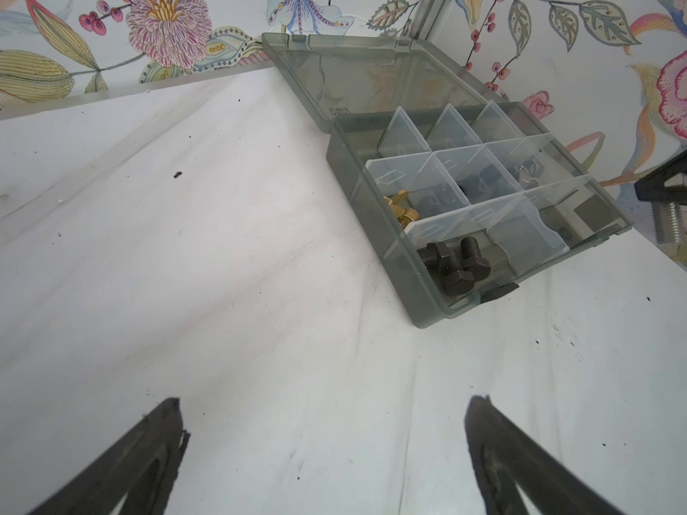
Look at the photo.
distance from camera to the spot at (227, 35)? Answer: 35 centimeters
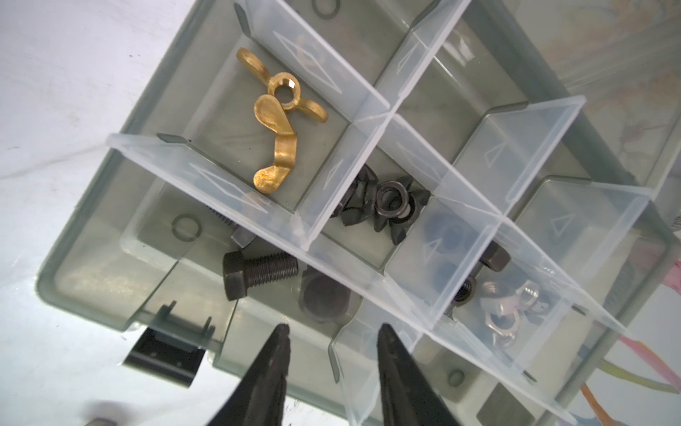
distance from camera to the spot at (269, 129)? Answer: 14 centimeters
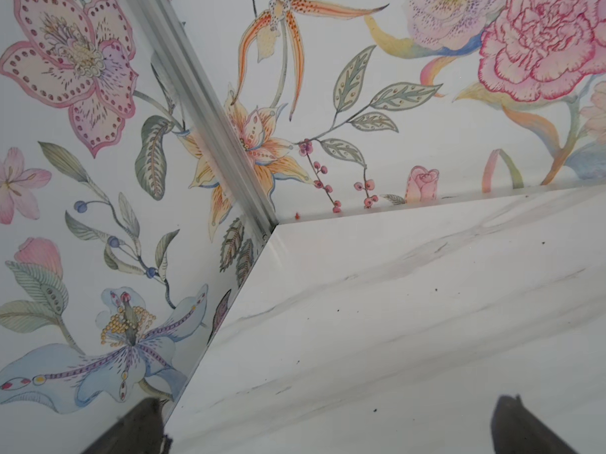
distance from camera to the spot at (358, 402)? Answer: 29 centimeters
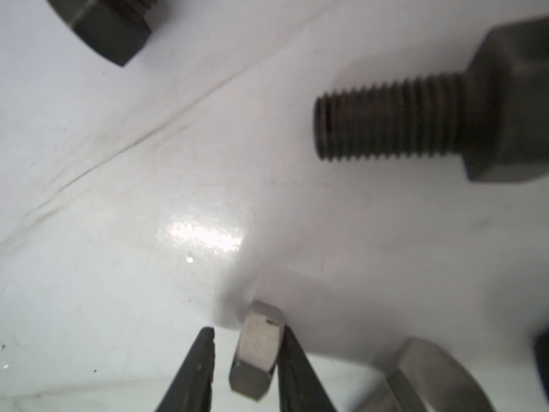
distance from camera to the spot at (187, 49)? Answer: 7 centimeters
